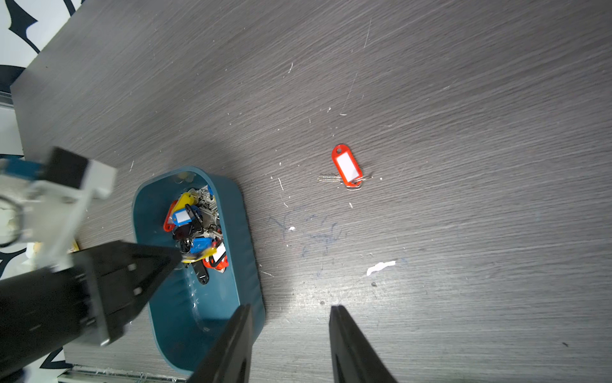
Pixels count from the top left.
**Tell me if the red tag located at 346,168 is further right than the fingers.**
yes

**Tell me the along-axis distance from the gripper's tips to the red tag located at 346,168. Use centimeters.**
Approx. 16.9 cm.

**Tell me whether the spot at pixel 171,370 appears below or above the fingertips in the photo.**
Below.

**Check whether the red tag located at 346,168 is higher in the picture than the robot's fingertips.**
Yes.

